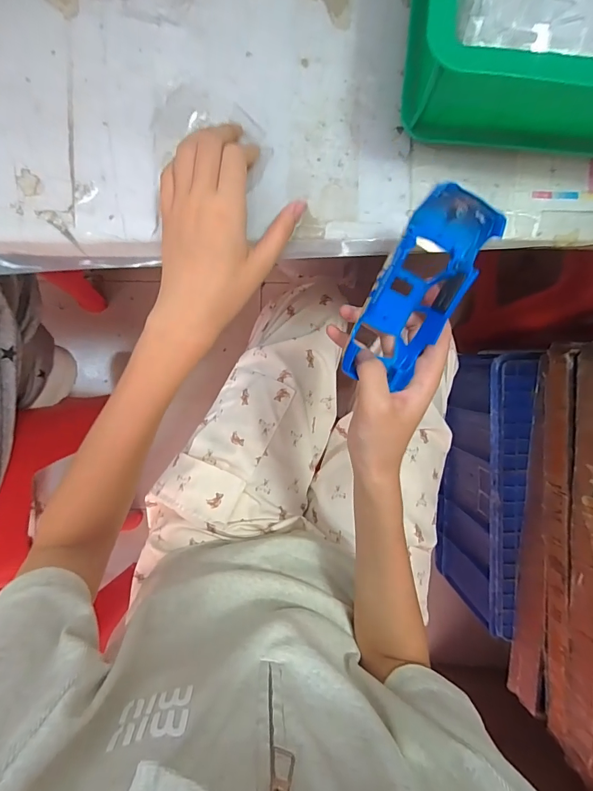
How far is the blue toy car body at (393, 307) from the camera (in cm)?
27.1
